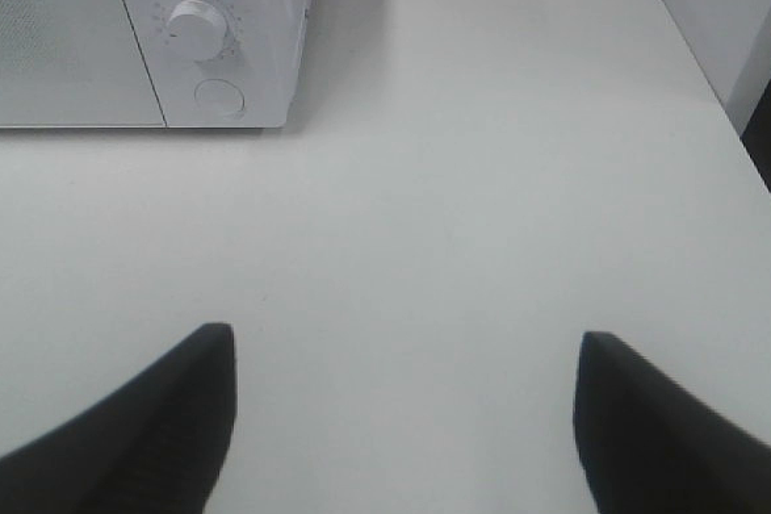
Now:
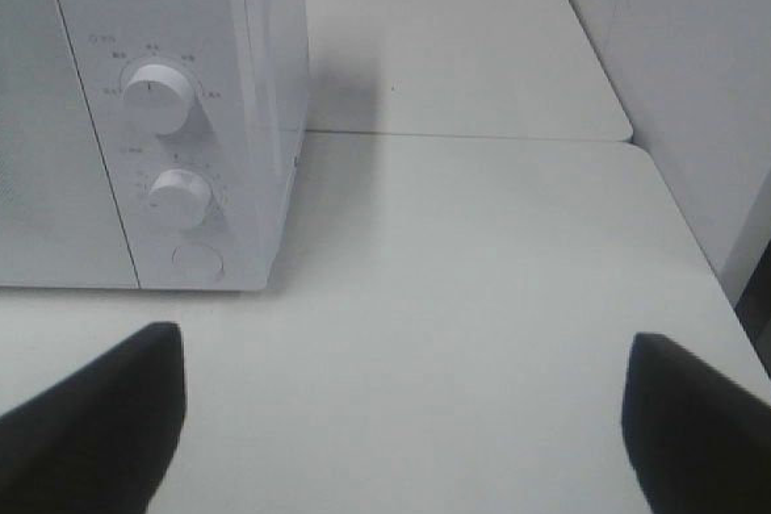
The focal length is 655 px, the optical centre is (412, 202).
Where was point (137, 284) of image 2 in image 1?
[163, 123]
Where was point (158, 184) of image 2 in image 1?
[175, 14]
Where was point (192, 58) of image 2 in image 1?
out of view
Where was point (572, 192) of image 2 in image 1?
[582, 36]
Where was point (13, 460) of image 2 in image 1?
on the gripper
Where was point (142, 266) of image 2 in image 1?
[166, 103]
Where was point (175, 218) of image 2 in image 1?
[194, 49]
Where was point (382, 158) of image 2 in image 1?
[392, 11]
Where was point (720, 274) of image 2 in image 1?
[727, 103]
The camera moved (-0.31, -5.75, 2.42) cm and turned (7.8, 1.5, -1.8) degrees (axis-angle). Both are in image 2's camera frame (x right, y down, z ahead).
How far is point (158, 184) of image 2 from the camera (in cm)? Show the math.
Match in image 1: (175, 14)
Lens distortion: small
Without the rotation = (175, 14) rotated by (-7.8, -1.5, 1.8) degrees = (167, 99)
Disparity in y = 99 - 184 = -85 px
Pixels from centre = 99 - 202 = -103 px
Depth = (focal length * move down - pixels from centre * move ahead) / disparity = (655 * (-5.75) - (-103) * 2.42) / (-85) = (-3766.25 - (-249.26)) / (-85) = -3516.99 / (-85) = 41.4 cm
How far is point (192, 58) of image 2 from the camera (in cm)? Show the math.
Match in image 1: out of view, so can't triangulate
Depth: about 37.7 cm
